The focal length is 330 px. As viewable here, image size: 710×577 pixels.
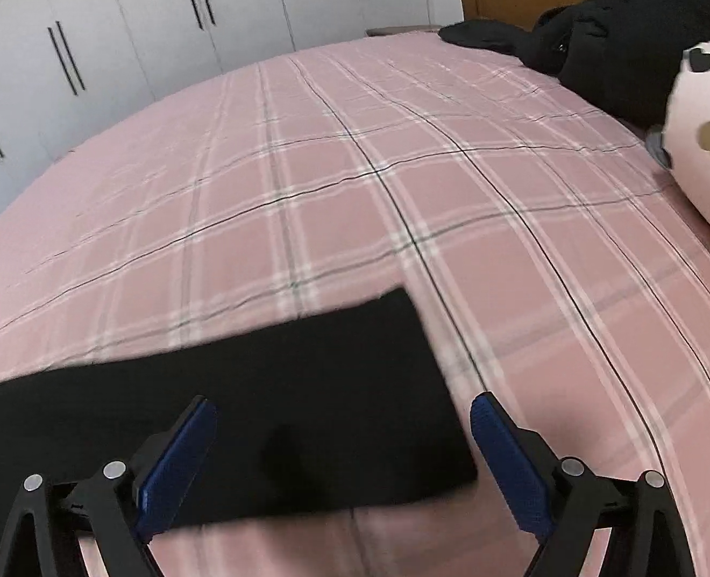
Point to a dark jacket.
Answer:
(611, 55)

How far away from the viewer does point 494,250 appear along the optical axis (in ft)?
0.668

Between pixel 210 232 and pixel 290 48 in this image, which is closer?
pixel 210 232

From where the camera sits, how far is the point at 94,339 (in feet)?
0.658

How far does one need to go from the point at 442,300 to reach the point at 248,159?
26.2cm

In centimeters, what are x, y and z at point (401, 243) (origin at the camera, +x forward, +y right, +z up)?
(21.7, 3.0, 3.0)

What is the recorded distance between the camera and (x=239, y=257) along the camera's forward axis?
0.231 meters

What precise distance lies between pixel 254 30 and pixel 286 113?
55.03 inches

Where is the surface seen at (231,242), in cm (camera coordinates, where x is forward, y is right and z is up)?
(24.3, -9.3, 3.6)

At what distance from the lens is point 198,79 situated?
1344 millimetres

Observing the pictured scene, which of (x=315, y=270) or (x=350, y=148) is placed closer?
(x=315, y=270)

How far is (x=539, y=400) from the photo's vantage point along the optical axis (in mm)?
140

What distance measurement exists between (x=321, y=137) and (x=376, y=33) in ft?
5.030

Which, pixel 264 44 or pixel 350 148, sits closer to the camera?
pixel 350 148

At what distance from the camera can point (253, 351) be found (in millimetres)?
171

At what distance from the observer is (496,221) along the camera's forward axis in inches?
8.68

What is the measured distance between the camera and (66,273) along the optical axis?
0.268 m

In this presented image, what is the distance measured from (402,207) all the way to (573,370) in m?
0.161
